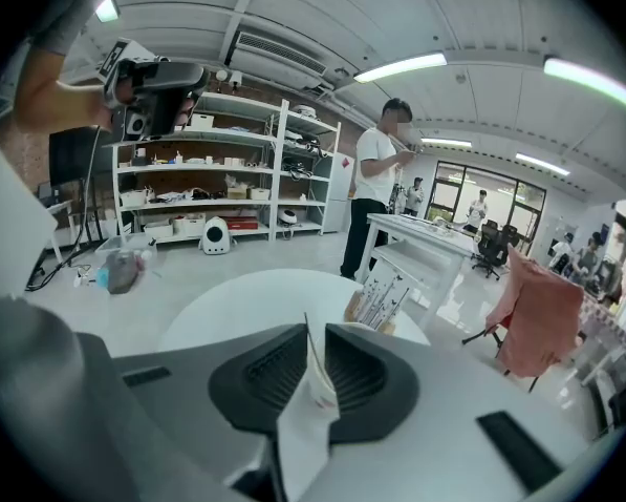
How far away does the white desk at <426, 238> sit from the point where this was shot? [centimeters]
68.0 centimeters

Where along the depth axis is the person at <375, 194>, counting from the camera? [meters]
1.079 meters

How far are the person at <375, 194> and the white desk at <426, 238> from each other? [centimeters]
54.4 centimeters

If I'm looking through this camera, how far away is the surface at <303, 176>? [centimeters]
219.2 centimeters

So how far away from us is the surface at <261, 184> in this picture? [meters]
2.398 meters

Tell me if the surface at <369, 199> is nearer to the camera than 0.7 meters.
No

